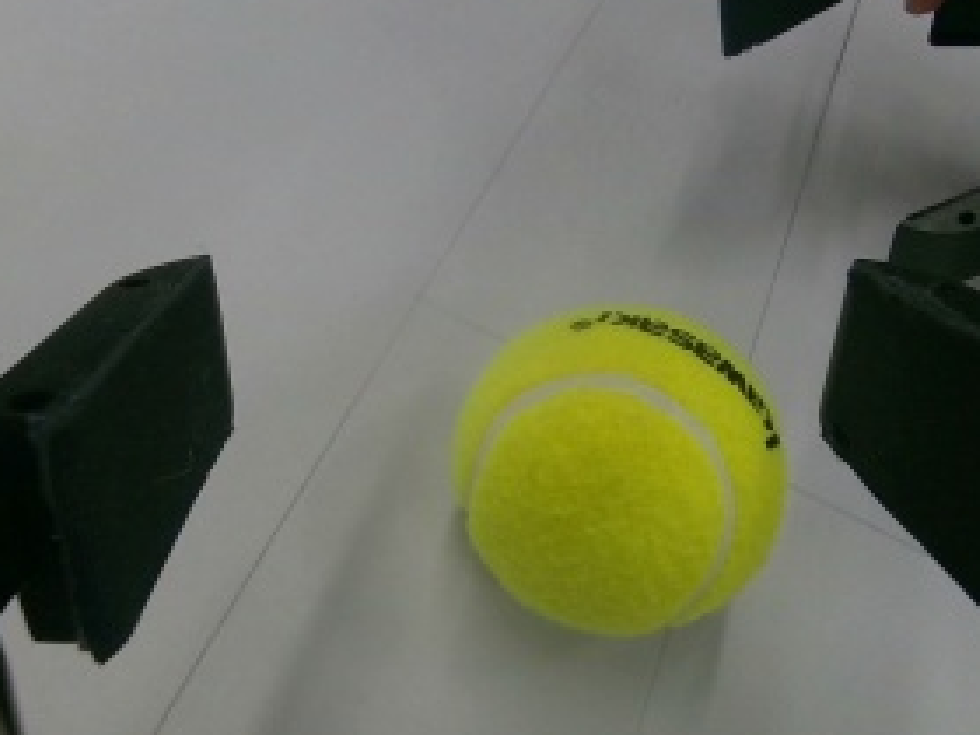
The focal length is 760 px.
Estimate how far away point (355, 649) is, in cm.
16.5
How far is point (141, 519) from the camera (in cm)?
8.0
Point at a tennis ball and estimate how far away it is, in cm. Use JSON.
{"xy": [621, 470], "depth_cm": 13.0}
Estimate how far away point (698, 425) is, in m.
0.133
